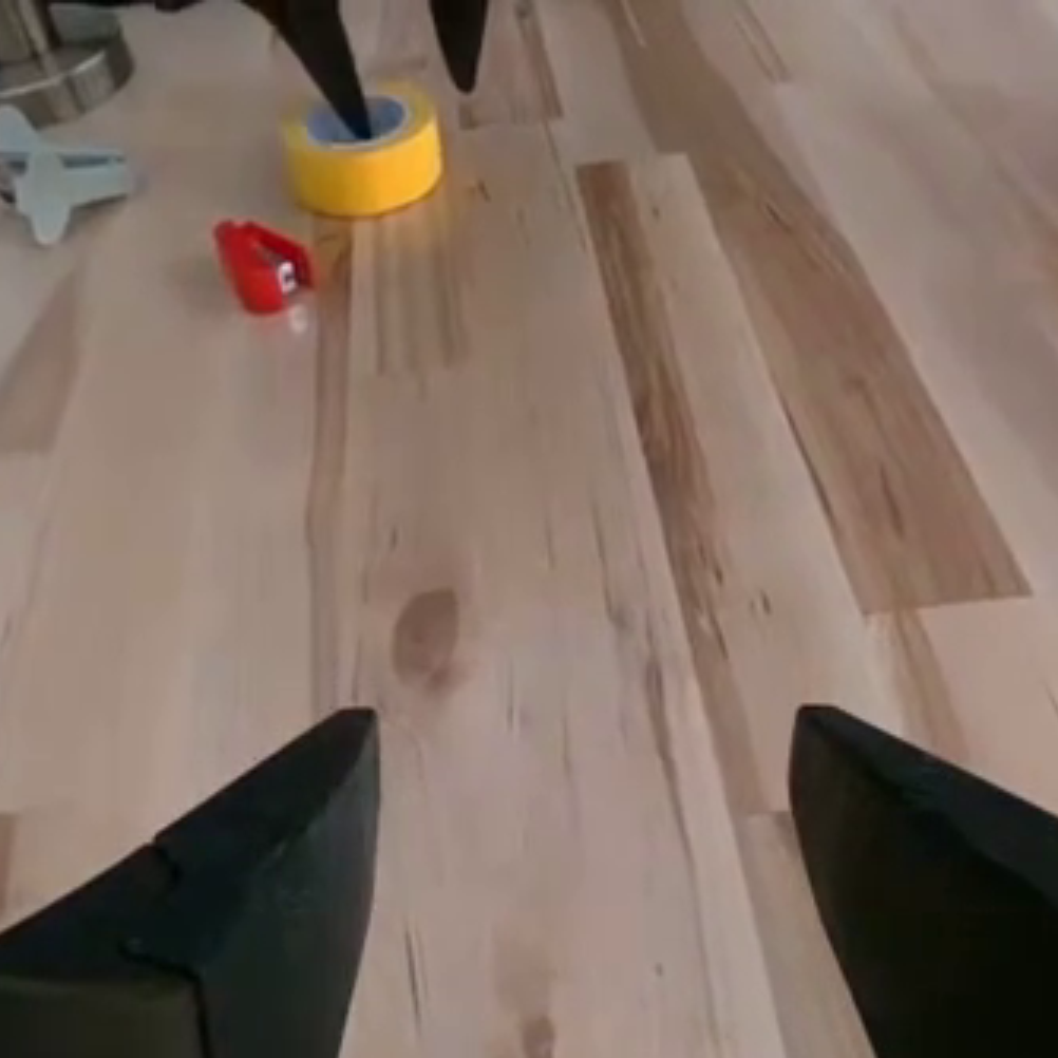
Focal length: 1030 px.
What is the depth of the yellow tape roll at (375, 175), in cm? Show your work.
Physical size ≈ 5.9 cm
Edge pixels: (293, 179), (437, 131)
Apparent size = sqrt((437 - 293)^2 + (179 - 131)^2) = 152 px
Distance from the camera = focal length * physical size / apparent size = 1030 * 5.9 / 152 = 40.0 cm
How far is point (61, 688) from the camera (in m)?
0.264
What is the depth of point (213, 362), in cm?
34.5
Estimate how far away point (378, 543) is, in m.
0.287
